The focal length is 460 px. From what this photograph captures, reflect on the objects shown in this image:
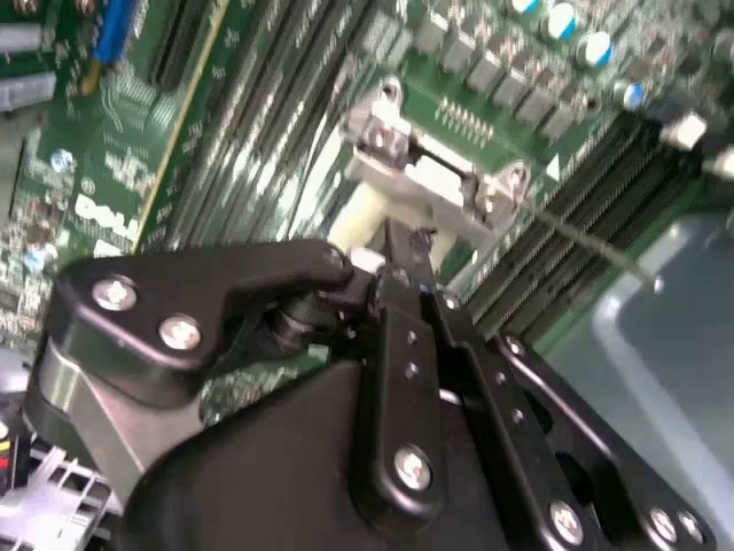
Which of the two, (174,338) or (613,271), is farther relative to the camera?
(613,271)

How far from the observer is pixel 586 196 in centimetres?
17.7

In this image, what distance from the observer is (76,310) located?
6.3cm

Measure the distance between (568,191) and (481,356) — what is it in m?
0.11

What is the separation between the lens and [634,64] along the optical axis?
0.504 ft

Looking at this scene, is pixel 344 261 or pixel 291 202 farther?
pixel 291 202

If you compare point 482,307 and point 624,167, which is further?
point 482,307

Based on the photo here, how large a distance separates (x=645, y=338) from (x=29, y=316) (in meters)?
0.27

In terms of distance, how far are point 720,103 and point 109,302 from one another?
19.6cm

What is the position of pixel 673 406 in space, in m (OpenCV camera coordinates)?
(0.096, 0.042, 0.140)

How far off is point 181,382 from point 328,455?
24mm

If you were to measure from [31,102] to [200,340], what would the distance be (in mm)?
153

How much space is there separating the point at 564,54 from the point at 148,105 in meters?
0.15

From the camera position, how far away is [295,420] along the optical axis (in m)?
0.07

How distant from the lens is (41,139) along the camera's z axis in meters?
0.17

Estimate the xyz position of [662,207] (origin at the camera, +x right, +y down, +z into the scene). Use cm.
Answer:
(11.6, -2.6, 17.6)

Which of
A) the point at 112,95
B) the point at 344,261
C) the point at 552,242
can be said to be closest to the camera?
the point at 344,261

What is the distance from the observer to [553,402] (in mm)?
103

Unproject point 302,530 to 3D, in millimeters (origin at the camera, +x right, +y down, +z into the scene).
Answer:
(-8, 31, 54)

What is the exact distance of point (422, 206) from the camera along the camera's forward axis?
0.17 meters

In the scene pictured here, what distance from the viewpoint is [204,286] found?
8.0 cm

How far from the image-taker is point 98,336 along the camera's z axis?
0.206 ft

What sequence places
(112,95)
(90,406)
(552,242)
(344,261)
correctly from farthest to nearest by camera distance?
(552,242), (112,95), (344,261), (90,406)
